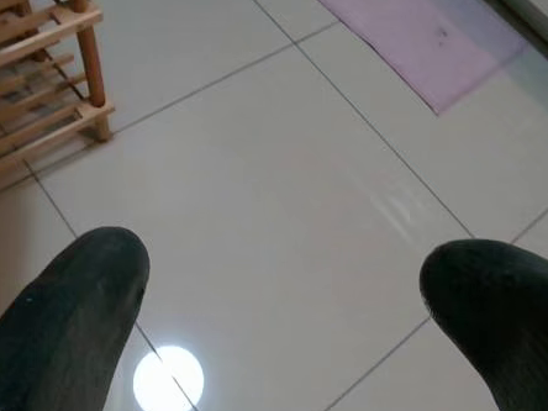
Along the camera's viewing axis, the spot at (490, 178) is 88.6cm out.
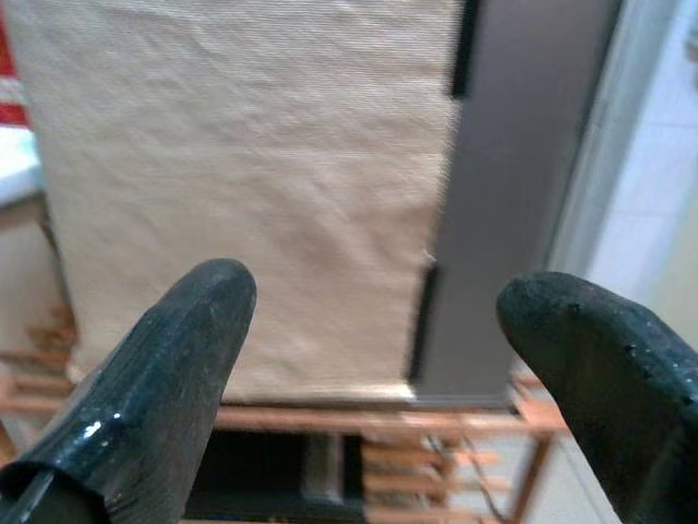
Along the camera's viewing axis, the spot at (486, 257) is 35.0cm out.
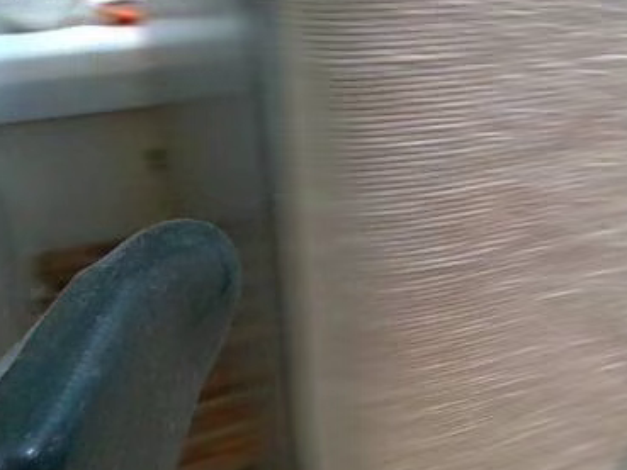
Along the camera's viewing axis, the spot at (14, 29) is 81.3cm out.
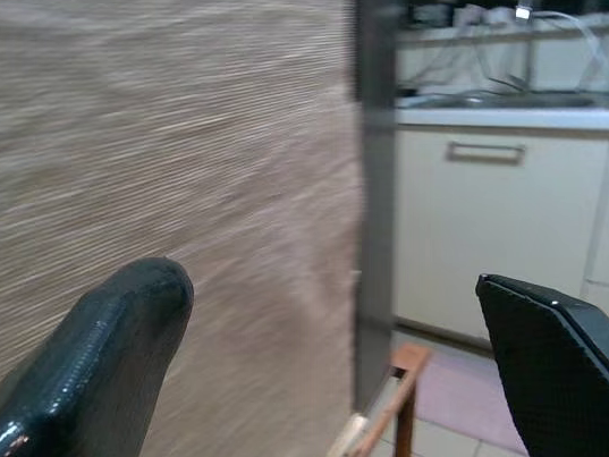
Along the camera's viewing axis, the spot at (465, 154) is 115.1cm out.
